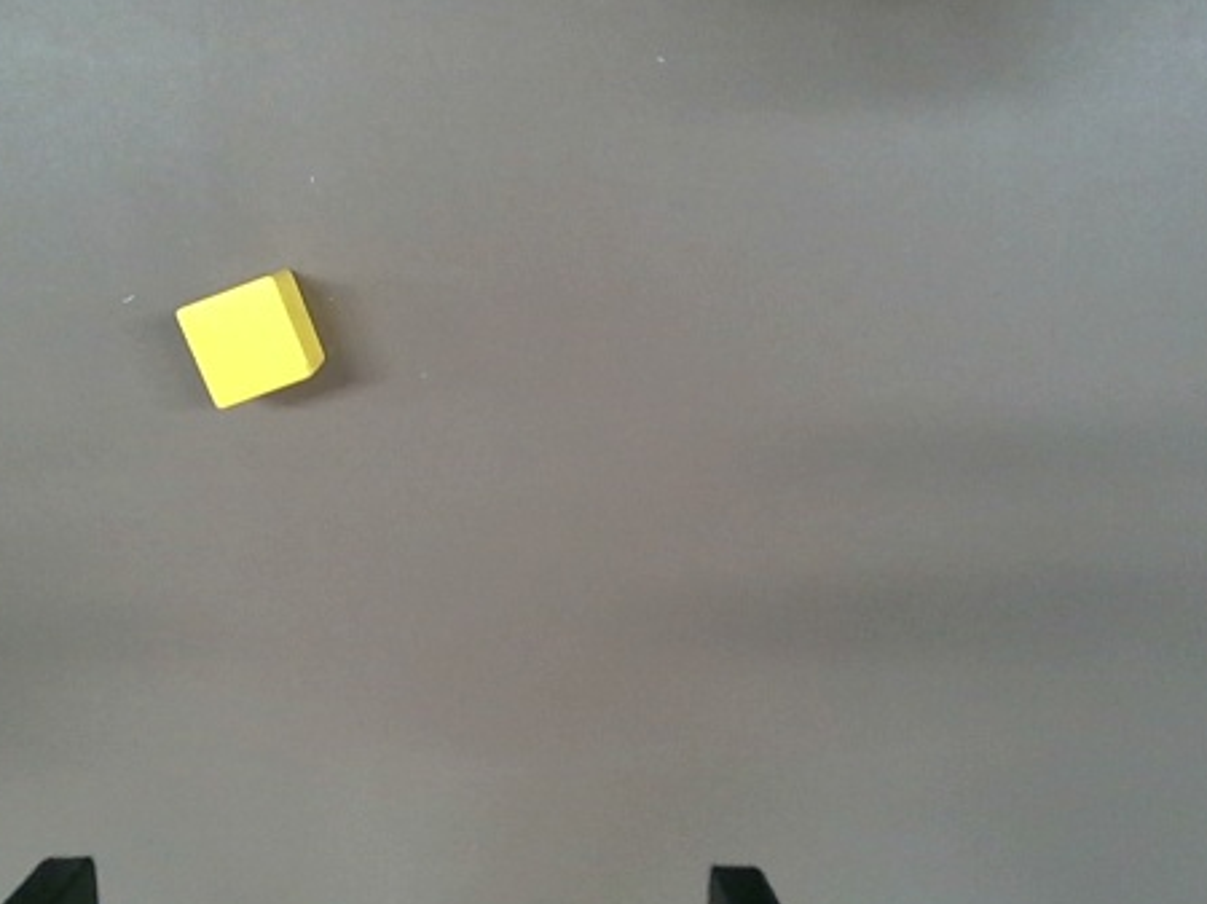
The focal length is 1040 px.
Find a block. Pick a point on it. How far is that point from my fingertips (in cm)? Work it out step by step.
Where the fingertips would meet: at (413, 891), depth: about 16.4 cm
Block: at (250, 333), depth: about 47.8 cm
Ahead = object depth - fingertip depth = 47.8 - 16.4 = 31.4 cm
Right of the fingertips: about -9.6 cm
Down from the fingertips: about -14.3 cm
Distance = sqrt(ahead^2 + right^2 + down^2) = sqrt(31.4^2 + (-9.6)^2 + (-14.3)^2) = 35.8 cm
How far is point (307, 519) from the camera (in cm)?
55.6
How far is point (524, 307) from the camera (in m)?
0.518
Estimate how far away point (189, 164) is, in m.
0.503
